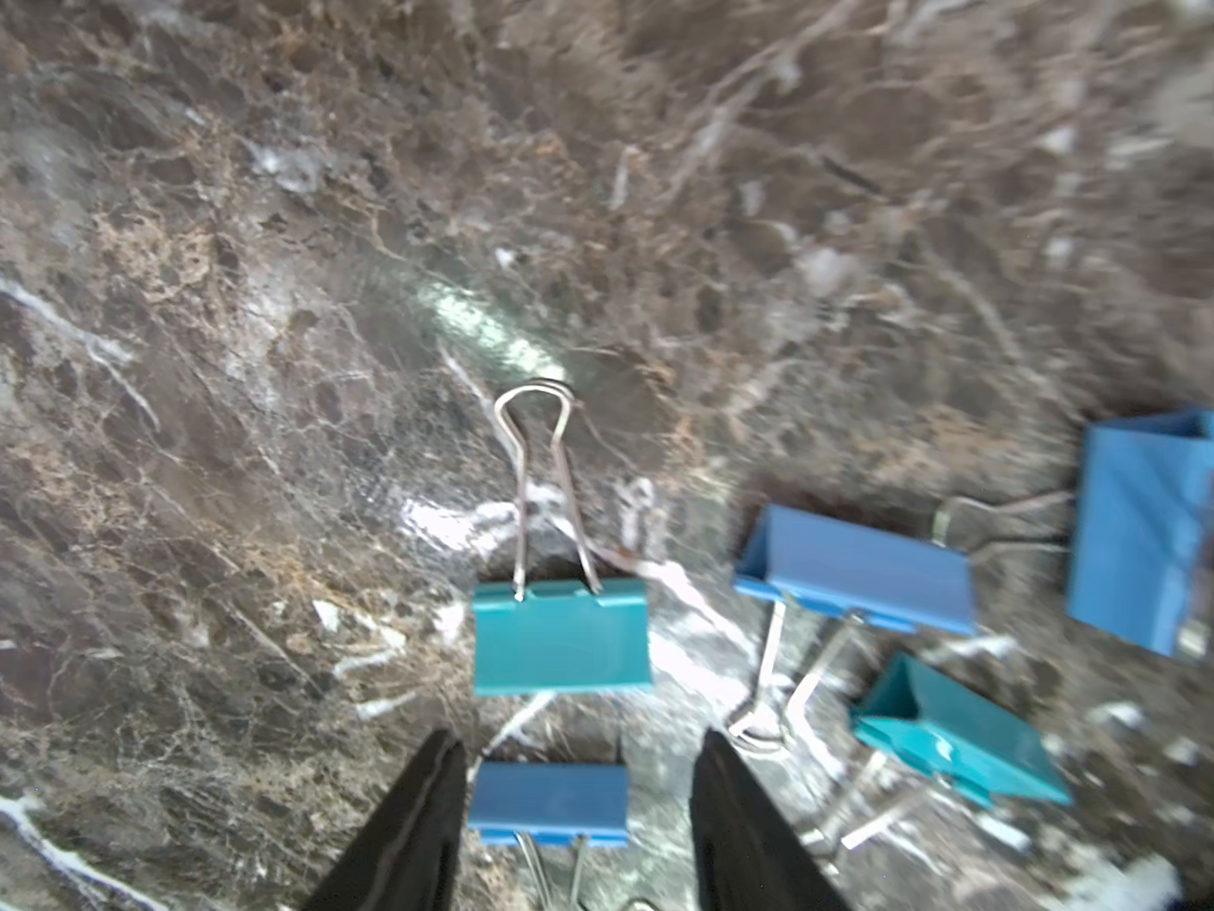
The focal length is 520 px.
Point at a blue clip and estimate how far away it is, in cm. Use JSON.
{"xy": [1152, 459], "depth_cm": 11.8}
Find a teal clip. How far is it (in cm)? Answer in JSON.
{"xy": [564, 633], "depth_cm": 14.5}
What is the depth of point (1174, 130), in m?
0.109
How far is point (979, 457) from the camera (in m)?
0.133
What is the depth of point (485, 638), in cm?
14.8
